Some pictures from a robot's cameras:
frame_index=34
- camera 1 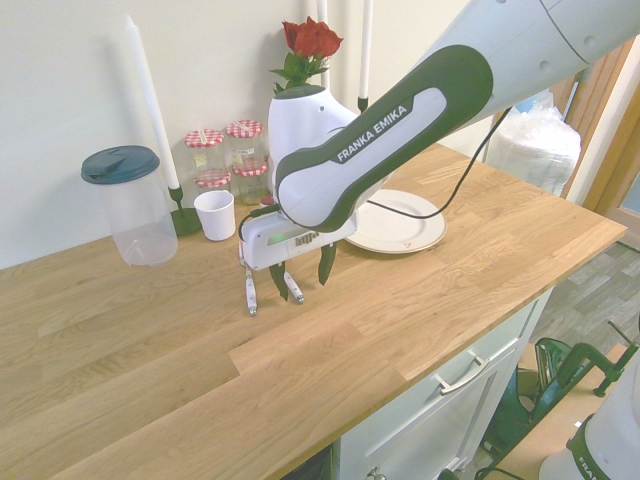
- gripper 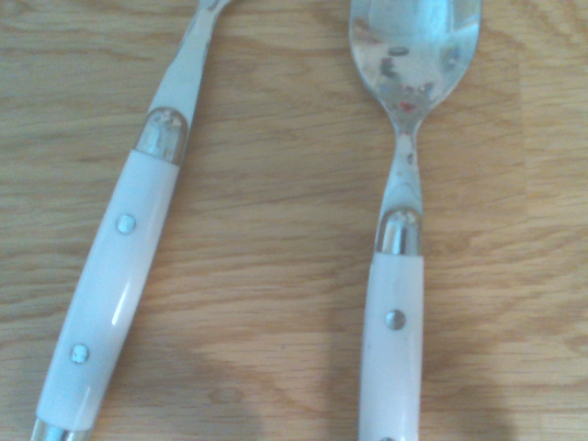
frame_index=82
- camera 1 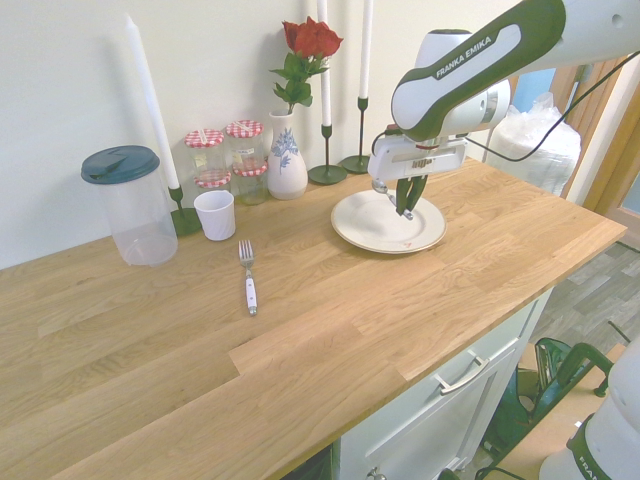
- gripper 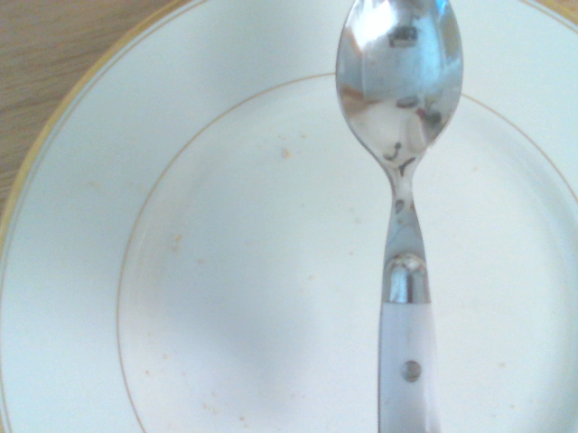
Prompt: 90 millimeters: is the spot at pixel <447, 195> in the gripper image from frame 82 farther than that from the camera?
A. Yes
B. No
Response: A.

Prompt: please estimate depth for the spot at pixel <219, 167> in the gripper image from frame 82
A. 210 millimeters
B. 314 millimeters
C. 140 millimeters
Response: A.

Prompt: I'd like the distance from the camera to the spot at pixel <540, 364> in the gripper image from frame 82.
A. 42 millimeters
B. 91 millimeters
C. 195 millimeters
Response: C.

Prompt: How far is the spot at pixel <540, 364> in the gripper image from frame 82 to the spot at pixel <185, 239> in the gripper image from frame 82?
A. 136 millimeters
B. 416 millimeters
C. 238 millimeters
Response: A.

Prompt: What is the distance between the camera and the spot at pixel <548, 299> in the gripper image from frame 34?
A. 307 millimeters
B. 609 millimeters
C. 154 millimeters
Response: C.

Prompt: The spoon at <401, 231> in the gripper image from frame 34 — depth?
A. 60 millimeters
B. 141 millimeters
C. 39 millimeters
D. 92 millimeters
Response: B.

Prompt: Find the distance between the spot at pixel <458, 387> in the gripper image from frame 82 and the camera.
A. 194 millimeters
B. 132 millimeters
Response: A.

